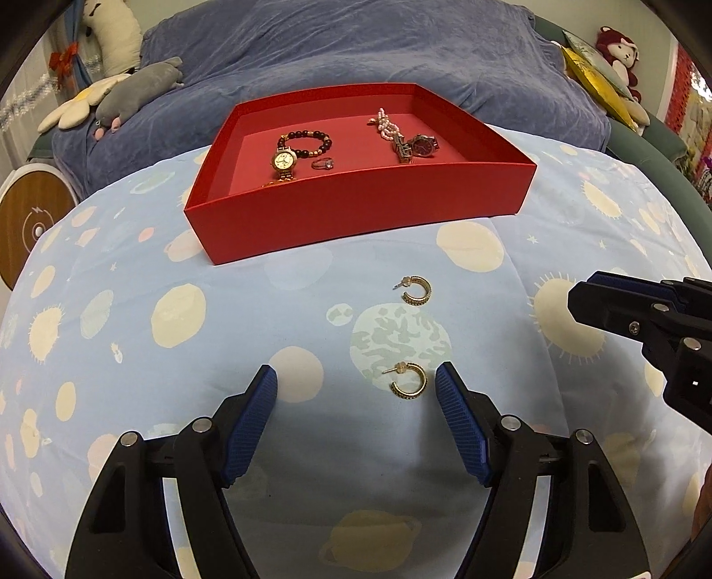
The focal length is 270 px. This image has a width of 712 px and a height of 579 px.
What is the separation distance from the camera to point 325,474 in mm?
102

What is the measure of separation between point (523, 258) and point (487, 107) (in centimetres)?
78.1

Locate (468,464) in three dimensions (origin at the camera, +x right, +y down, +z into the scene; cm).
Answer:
(3.6, 5.3, 7.2)

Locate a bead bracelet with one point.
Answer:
[307, 141]

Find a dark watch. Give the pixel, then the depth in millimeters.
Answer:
(421, 146), 234 millimeters

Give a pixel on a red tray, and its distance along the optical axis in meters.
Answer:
(356,214), 0.165 meters

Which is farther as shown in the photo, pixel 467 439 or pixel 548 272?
pixel 548 272

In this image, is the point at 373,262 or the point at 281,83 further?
the point at 281,83

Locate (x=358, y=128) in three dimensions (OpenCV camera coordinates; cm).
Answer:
(0.1, -20.7, 28.8)

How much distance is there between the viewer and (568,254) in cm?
17.3

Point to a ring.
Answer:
(323, 165)

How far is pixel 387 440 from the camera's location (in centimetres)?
11.0

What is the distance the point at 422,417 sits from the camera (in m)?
0.116

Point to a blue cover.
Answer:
[356,58]

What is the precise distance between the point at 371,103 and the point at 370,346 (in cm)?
32.7

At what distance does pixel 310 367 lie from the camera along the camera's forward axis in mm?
131

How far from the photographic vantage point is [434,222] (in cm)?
18.8

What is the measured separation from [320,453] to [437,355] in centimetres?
7.4

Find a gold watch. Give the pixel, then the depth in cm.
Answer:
(284, 161), 21.2 cm

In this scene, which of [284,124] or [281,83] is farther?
[281,83]

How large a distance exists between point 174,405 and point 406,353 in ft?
0.418

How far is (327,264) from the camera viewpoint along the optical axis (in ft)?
0.549

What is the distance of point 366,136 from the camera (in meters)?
0.274
